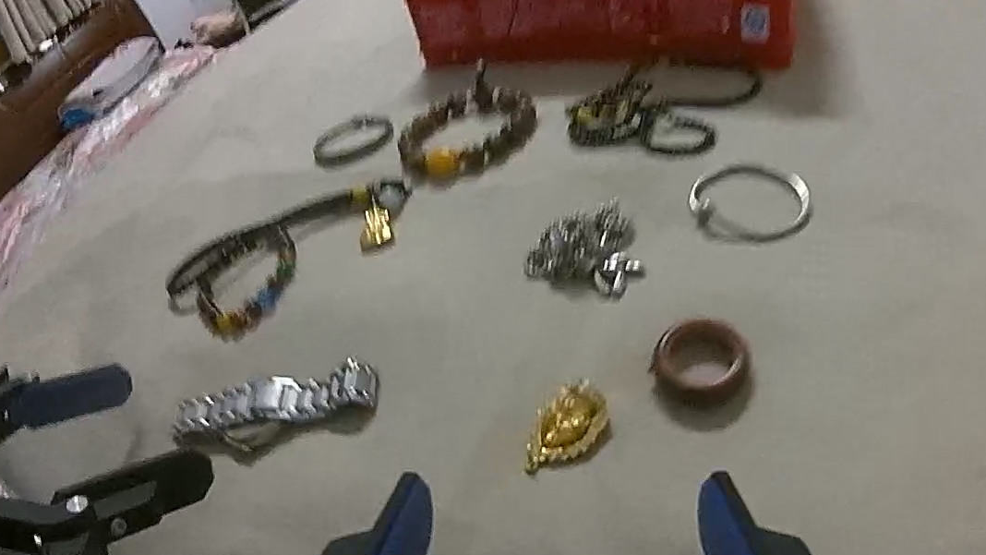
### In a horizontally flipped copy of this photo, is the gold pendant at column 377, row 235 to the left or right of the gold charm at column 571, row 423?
right

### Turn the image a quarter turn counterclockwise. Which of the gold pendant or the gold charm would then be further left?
the gold pendant

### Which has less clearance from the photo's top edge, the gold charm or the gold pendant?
the gold pendant

